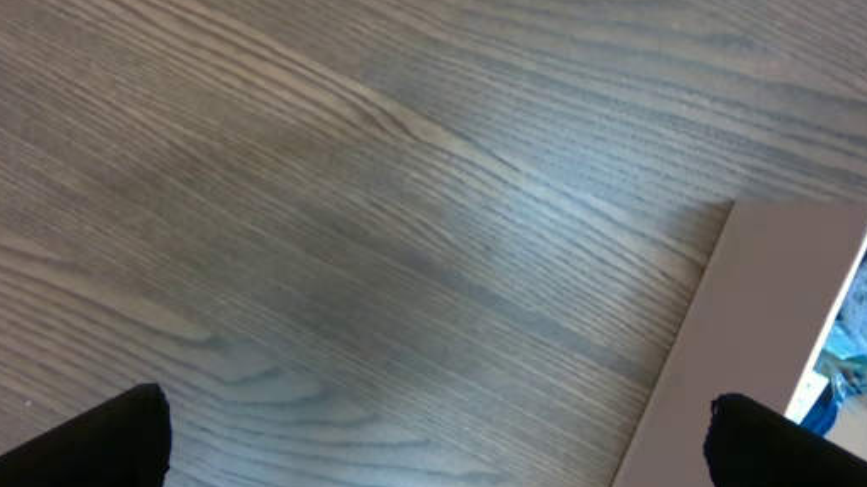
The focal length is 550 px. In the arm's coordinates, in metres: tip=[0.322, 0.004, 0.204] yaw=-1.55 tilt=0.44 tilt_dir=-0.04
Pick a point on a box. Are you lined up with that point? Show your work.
Box: pixel (793, 248)
Going straight down, the gripper lands at: (430, 273)
Offset right in the picture ≈ 0.159 m
Offset up in the picture ≈ 0.021 m
Picture right, in the arm's axes = (cos(yaw), sin(yaw)) = (cos(-1.55), sin(-1.55)) = (0.021, -1.000)
Picture up, in the arm's axes = (-sin(yaw), cos(yaw)) = (1.000, 0.021)
Move = offset right × picture right + offset up × picture up = 0.159 × (0.021, -1.000) + 0.021 × (1.000, 0.021) = (0.024, -0.159) m
New position = tip + move = (0.322, 0.004) + (0.024, -0.159) = (0.346, -0.155) m
Length of the move = √(0.024² + (-0.159)²) = 0.161 m
Lined up (within 0.02 m)? 0.161 ≥ 0.02, so no
